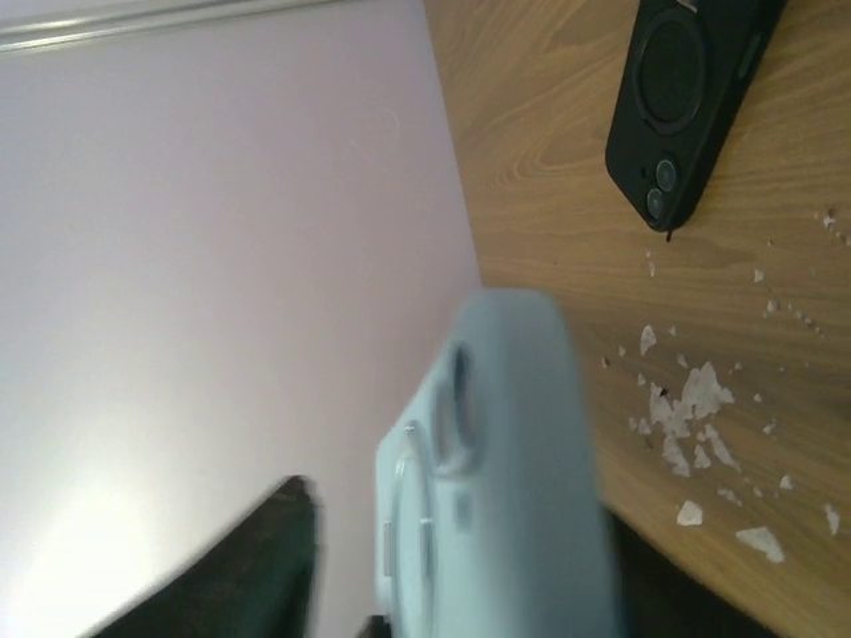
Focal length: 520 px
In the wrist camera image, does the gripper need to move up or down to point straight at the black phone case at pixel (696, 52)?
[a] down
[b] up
b
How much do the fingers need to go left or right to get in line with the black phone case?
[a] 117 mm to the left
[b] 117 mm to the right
b
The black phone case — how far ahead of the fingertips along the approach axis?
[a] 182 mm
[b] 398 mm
a
